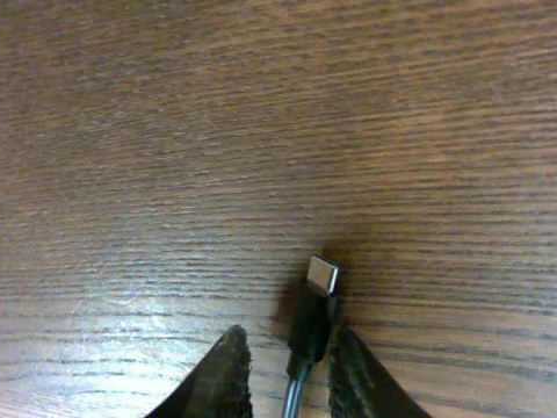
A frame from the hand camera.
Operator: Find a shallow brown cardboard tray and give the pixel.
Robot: I can't spot any shallow brown cardboard tray.
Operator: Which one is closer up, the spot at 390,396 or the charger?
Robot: The spot at 390,396.
